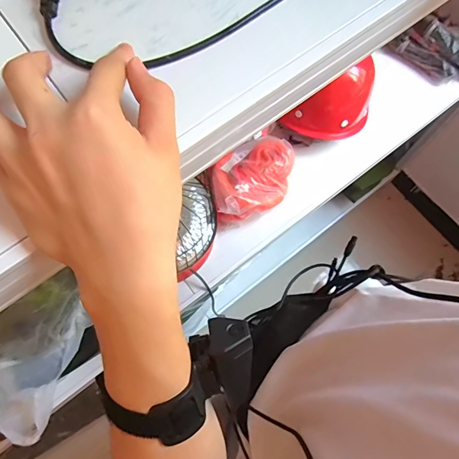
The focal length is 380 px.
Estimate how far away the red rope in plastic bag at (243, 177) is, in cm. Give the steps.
Edge pixels: (214, 204), (294, 151)
True size ≈ 19.5 cm
Size in pixels = √((294 - 214)² + (204 - 151)²) = 96 px
Depth = focal length × true size / size in pixels = 380 × 19.5 / 96 = 77.2 cm
